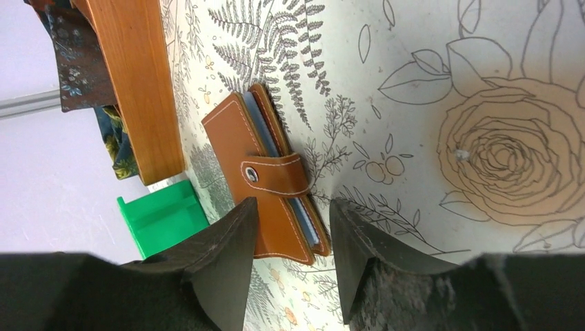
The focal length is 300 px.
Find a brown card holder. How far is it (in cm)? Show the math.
Location: (269, 178)
Opposite edges: (233, 93), (298, 262)
Apparent size = √((298 − 233)² + (262 − 93)²) = 181 px
Actual size ≈ 10.5 cm
Depth = focal length × actual size / apparent size = 300 × 10.5 / 181 = 17.4 cm
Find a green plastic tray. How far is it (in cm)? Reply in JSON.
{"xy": [165, 217], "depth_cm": 33.5}
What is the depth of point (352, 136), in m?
0.126
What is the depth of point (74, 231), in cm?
64.4
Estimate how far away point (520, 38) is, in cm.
7.1
